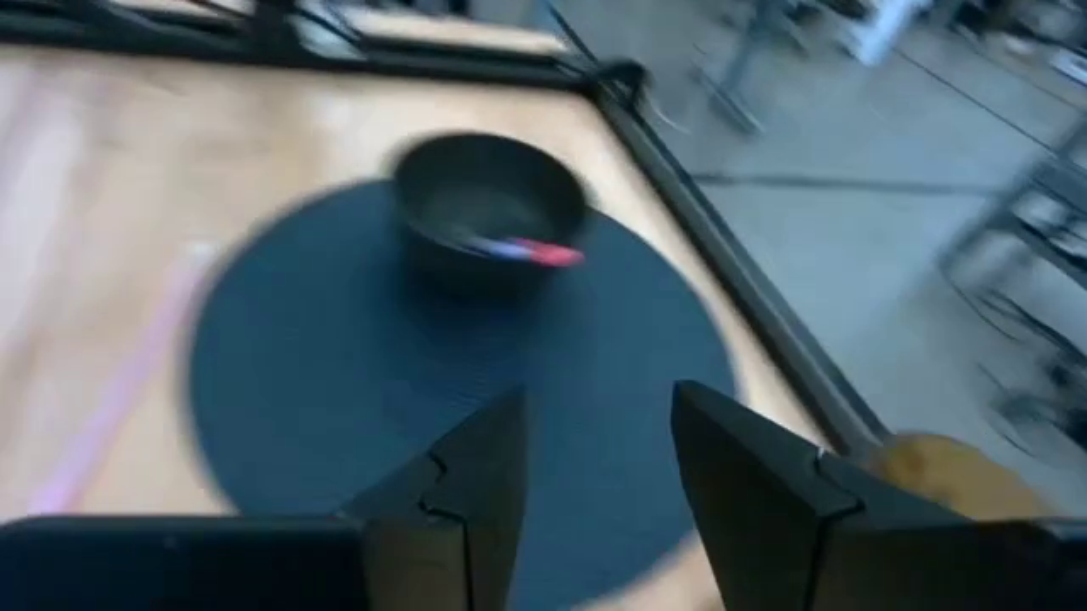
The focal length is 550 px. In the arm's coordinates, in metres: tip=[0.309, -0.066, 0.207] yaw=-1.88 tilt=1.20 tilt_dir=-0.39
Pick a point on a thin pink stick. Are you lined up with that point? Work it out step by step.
Thin pink stick: pixel (58, 494)
Where the gripper would land if lowered straight down: below the picture
Offset right in the picture ≈ -0.205 m
Offset up in the picture ≈ 0.063 m
Picture right, in the arm's axes = (cos(yaw), sin(yaw)) = (cos(-1.88), sin(-1.88)) = (-0.304, -0.953)
Picture up, in the arm's axes = (-sin(yaw), cos(yaw)) = (0.953, -0.304)
Move = offset right * picture right + offset up * picture up = -0.205 * (-0.304, -0.953) + 0.063 * (0.953, -0.304) = (0.122, 0.176) m
Target = tip + move = (0.309, -0.066) + (0.122, 0.176) = (0.431, 0.110) m
Length of the move = sqrt(0.122^2 + 0.176^2) = 0.214 m
Lined up (within 0.02 m)? 0.214 >= 0.02, so no
